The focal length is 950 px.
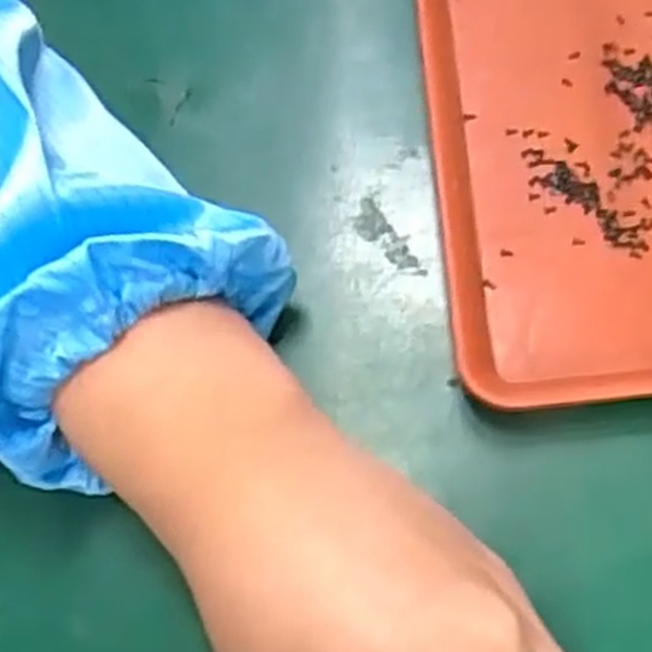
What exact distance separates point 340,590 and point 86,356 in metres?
0.095

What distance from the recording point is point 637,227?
0.321 metres

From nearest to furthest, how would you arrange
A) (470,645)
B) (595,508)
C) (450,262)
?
(470,645) < (595,508) < (450,262)

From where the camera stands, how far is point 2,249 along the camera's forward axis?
262 mm

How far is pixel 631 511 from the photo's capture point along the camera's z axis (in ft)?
0.974

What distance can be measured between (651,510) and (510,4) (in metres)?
0.193

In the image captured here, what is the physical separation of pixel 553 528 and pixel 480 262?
93mm

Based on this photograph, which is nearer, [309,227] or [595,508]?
[595,508]

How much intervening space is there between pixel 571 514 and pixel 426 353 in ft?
0.234

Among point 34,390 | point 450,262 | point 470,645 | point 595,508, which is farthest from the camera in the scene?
point 450,262

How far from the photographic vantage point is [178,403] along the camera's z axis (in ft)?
0.886

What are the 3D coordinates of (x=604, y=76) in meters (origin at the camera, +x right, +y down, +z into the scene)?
(0.104, -0.093, 0.344)

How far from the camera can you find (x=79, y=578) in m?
0.307

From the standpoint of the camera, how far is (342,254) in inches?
13.24

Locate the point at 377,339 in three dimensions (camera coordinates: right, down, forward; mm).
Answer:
(18, 5, 325)

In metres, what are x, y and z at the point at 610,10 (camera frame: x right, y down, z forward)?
(0.108, -0.121, 0.351)

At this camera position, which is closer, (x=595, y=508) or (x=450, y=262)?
(x=595, y=508)

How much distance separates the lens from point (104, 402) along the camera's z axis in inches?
10.64

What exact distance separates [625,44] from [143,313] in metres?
0.208

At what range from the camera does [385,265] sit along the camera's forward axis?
0.332 meters

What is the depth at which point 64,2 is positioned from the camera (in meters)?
0.408

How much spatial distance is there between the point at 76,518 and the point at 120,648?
4.2 cm
